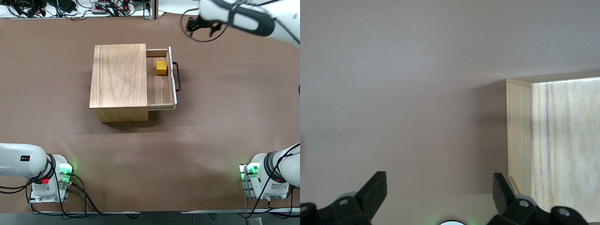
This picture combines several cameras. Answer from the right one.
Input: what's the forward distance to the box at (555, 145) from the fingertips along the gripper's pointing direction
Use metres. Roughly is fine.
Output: 0.22 m
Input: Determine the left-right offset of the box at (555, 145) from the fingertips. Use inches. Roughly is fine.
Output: 9 in to the right
